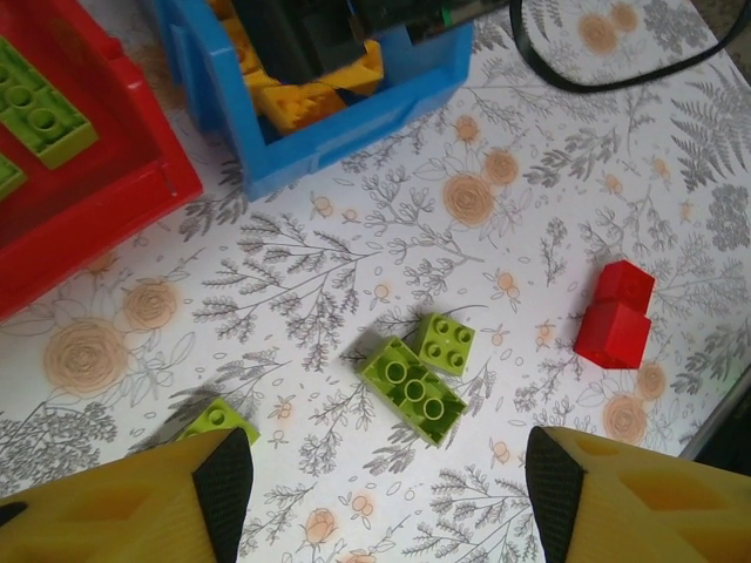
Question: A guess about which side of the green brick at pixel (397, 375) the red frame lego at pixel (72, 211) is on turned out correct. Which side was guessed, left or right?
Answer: Left.

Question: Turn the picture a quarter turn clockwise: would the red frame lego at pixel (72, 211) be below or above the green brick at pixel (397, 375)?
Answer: Above.

